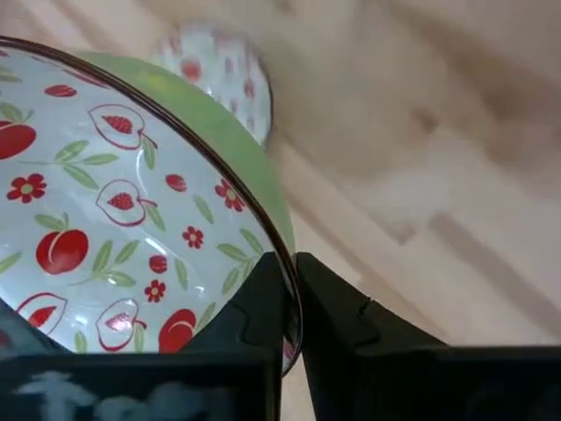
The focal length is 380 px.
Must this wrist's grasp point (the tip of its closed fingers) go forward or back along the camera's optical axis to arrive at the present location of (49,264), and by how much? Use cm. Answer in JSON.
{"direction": "forward", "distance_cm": 3.6}

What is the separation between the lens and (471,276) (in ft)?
0.974

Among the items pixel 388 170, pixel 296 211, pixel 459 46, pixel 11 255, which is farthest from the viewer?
pixel 296 211

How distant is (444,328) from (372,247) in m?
0.086

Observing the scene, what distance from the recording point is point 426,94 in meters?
0.280

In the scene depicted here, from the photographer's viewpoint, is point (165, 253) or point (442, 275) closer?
point (165, 253)

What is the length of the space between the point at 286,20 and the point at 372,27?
70 millimetres

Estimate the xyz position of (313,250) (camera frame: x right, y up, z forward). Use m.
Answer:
(0.030, -0.036, 0.347)

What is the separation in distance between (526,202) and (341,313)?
0.843 feet

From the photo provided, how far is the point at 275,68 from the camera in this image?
321mm

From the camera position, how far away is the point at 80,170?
0.459 ft

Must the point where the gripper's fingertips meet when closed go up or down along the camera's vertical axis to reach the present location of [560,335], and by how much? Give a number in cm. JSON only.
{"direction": "down", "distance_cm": 7.1}

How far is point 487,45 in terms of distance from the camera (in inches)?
10.16

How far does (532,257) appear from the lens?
27.7 cm

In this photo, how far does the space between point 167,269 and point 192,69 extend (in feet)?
0.866

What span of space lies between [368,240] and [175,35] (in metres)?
0.259

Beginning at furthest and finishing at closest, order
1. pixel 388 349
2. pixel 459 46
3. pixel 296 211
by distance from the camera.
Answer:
pixel 296 211 > pixel 459 46 > pixel 388 349

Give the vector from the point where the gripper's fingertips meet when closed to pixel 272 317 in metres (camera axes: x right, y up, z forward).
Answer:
(-0.006, -0.001, -0.041)

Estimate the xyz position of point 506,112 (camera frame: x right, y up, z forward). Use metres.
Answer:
(0.152, 0.066, 0.263)

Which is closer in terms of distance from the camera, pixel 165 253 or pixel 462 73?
pixel 165 253

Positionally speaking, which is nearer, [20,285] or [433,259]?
[20,285]

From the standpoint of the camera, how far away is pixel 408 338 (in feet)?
0.204

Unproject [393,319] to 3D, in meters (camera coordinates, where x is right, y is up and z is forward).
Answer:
(0.020, -0.020, 0.069)

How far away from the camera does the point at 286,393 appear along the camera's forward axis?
1.309 ft

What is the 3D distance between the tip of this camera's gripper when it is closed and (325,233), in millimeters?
231

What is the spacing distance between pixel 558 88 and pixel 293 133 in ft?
0.600

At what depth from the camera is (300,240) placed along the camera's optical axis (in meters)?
0.349
